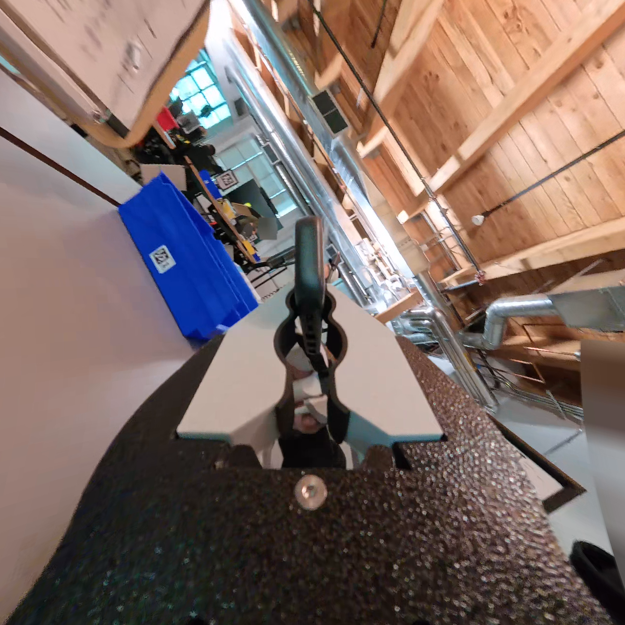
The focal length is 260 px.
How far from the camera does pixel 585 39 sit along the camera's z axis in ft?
4.83

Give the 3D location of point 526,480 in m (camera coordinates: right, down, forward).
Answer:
(0.045, 0.036, 0.056)

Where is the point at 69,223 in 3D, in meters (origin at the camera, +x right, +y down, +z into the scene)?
(-0.285, -0.104, 0.307)

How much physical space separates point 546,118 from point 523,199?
0.72 m

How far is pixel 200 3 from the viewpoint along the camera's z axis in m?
0.32

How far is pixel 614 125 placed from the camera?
72.07 inches

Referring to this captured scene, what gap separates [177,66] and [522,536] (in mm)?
503

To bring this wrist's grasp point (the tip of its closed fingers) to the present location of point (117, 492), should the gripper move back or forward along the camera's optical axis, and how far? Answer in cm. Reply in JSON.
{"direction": "back", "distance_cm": 9.9}

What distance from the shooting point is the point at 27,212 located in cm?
25.5

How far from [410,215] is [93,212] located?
13.649ft

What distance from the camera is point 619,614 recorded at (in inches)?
10.59

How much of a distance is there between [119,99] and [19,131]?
0.496 ft

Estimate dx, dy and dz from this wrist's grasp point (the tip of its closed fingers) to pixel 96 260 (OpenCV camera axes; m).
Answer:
(-0.258, -0.047, 0.161)

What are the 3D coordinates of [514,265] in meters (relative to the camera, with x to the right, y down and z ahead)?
(2.122, -0.490, 2.751)

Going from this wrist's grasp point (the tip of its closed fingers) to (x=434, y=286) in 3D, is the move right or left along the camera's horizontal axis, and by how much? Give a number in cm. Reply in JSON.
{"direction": "right", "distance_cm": 181.8}

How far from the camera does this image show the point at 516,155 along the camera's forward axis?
2.50 meters

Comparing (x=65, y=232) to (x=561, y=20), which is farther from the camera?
(x=561, y=20)

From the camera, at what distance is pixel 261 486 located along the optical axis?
0.167ft

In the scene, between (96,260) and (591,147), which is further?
(591,147)

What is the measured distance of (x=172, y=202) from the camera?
43.5 cm

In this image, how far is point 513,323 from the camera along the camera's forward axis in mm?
3741

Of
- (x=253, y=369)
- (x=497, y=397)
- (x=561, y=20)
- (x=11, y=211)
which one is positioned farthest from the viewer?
(x=497, y=397)

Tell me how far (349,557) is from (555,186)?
338.5 cm

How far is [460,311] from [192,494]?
4994 mm

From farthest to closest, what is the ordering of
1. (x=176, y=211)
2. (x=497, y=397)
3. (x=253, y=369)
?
(x=497, y=397) > (x=176, y=211) > (x=253, y=369)

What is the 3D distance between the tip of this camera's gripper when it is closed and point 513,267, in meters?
3.40

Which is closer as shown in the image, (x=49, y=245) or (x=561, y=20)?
(x=49, y=245)
